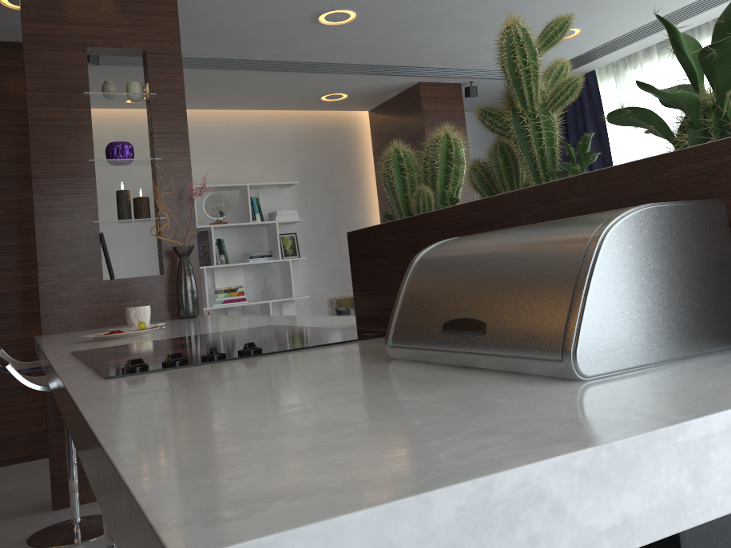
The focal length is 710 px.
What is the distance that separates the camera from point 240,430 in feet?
1.82

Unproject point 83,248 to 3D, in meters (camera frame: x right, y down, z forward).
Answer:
(-1.30, -0.12, 3.27)

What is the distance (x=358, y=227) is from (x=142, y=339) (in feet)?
17.3

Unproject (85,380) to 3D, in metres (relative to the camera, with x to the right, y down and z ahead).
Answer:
(-0.41, 0.15, 1.05)

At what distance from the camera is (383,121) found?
6.90 meters

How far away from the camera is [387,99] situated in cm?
675

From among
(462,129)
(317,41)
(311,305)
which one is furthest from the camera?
(311,305)

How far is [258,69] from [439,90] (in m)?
1.78

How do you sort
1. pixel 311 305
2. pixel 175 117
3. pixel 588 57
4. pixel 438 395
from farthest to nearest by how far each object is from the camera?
pixel 311 305, pixel 588 57, pixel 175 117, pixel 438 395

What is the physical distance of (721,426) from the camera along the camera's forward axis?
0.44 m

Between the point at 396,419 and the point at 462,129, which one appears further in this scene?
the point at 462,129

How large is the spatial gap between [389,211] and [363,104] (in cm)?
109

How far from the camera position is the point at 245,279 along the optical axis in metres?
6.65

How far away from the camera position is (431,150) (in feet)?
4.48

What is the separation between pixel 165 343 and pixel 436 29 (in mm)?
3884

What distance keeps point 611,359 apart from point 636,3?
193 inches

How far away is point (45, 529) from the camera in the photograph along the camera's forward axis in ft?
9.51

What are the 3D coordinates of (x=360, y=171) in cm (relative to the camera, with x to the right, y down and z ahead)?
(-5, -106, 723)

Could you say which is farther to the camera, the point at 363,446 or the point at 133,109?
the point at 133,109

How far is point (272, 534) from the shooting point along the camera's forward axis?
1.04 feet

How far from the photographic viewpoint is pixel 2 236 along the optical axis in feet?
13.9

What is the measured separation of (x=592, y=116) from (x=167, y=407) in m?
6.57

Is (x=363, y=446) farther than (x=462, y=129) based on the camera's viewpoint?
No
